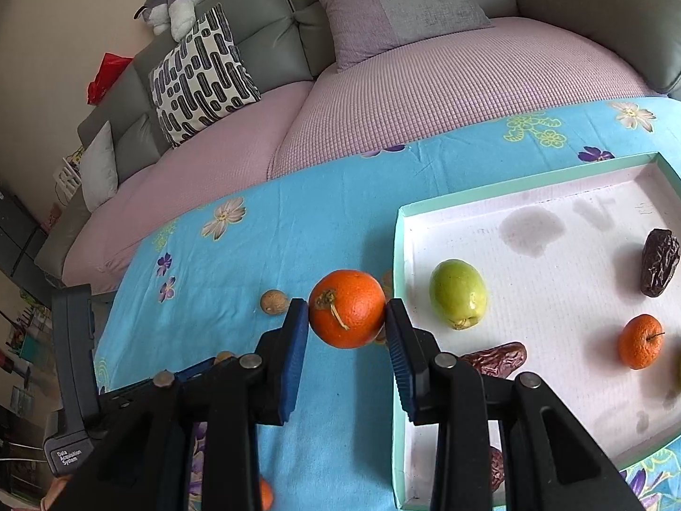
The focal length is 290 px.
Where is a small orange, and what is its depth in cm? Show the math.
Pixel: (346, 303)
Edges: (347, 270), (347, 348)
Span in pixels = 348 − 270 = 78 px
Physical span ≈ 3.3 cm
Distance from the camera = focal length × physical span / span in pixels = 290 × 3.3 / 78 = 12.3 cm
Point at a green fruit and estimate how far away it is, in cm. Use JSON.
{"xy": [456, 284], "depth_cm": 17.2}
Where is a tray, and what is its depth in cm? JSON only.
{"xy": [555, 243], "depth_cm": 18.7}
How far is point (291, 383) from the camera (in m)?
0.08
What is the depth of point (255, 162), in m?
0.55
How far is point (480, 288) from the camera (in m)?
0.17
